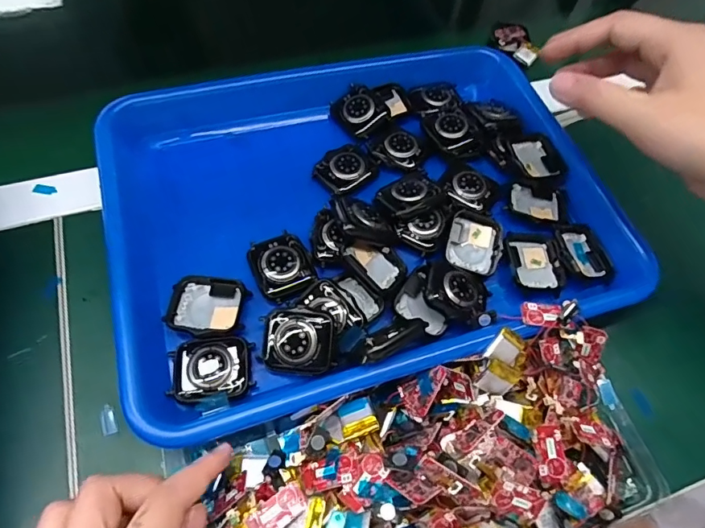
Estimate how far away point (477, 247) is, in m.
0.31
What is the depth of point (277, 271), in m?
0.28
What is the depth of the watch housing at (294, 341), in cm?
26.0
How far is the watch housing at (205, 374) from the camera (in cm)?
25.5
